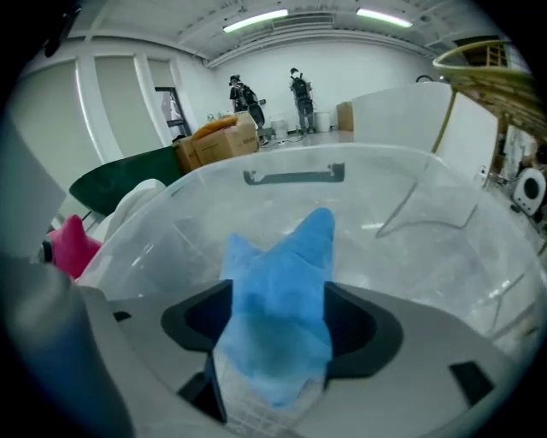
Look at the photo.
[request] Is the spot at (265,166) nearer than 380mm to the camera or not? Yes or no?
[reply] yes
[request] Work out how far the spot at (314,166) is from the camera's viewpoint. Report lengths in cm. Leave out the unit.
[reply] 17.7
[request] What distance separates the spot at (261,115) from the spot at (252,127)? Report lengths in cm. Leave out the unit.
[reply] 78.5
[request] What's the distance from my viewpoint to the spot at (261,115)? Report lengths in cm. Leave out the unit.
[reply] 211.9
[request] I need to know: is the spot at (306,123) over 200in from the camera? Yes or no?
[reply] no
